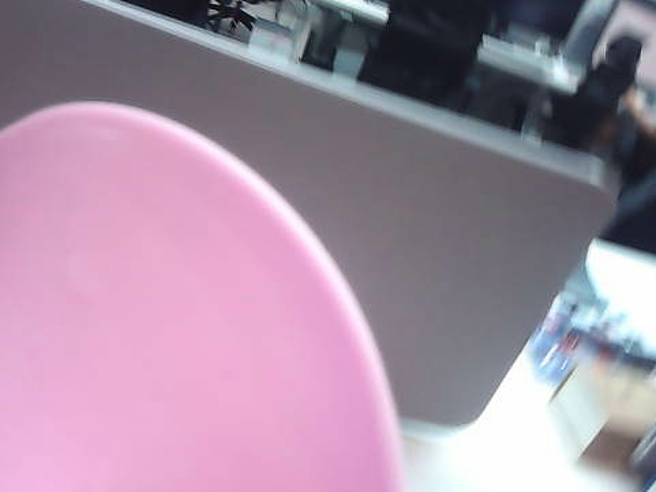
- I'd like the distance from the camera to pixel (448, 280). Give it in cm. Just the number.
= 57
- Relative to the camera, is pixel (463, 27) farther off than pixel (578, 281)?
= Yes.
- Give the depth of pixel (625, 41) relative to the camera. Give it in cm. Just the number.
= 327
